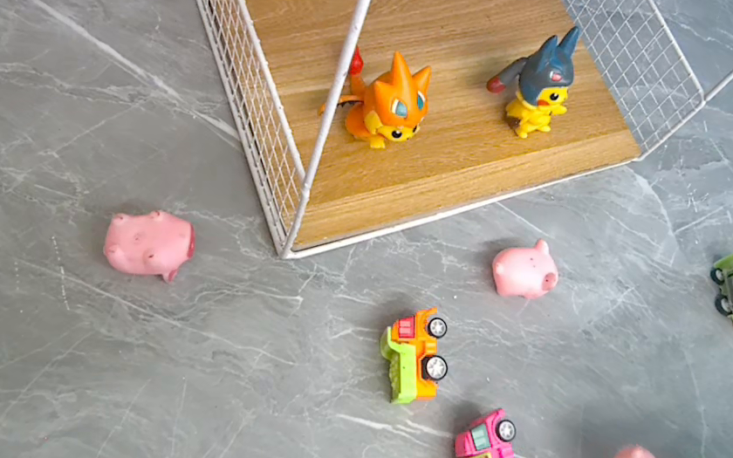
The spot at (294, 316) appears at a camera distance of 34.6cm.
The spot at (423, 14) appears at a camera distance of 45.1cm.
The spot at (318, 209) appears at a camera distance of 36.2cm.
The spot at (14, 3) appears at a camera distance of 38.1cm.
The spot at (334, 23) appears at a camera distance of 42.4cm.
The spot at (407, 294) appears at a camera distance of 36.9cm.
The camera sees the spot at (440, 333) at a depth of 33.2cm.
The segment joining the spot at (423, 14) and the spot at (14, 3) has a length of 27.2cm.
